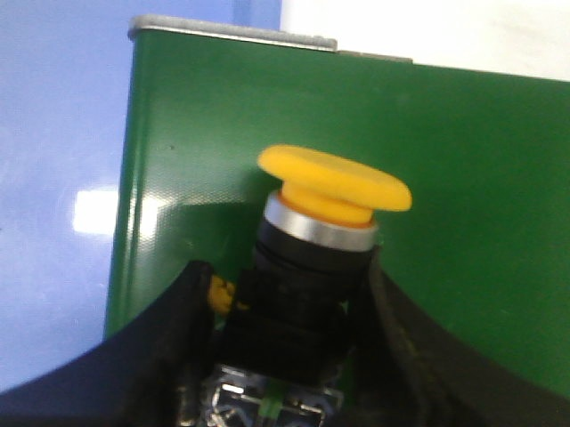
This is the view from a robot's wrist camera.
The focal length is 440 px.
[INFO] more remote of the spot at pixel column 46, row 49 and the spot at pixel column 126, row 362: spot at pixel column 46, row 49
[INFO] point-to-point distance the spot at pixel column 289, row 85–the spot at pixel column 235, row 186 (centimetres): 4.6
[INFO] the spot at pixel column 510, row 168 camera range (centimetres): 18.6
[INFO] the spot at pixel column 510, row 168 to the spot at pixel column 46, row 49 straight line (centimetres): 22.9
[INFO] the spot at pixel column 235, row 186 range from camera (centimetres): 17.0
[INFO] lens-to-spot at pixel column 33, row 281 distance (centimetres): 21.5
